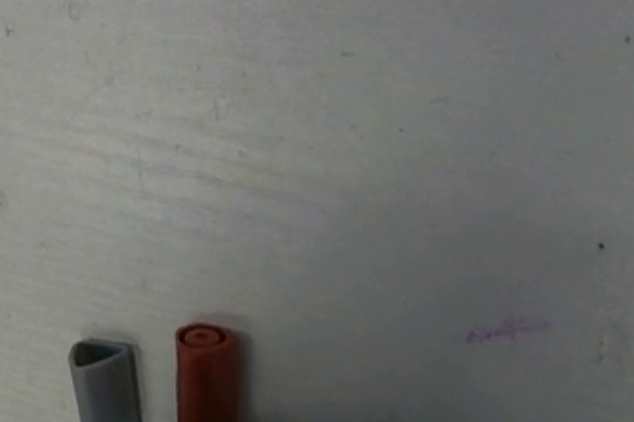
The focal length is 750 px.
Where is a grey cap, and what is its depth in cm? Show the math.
Position in the image: (104, 403)
Opposite edges: (78, 411), (141, 404)
Size in pixels = √((141 − 78)² + (411 − 404)²) = 63 px
Real size ≈ 1.4 cm
Depth = focal length × real size ÷ size in pixels = 750 × 1.4 ÷ 63 = 16.7 cm
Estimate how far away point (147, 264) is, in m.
0.15
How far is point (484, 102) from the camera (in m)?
0.11
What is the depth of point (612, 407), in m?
0.12
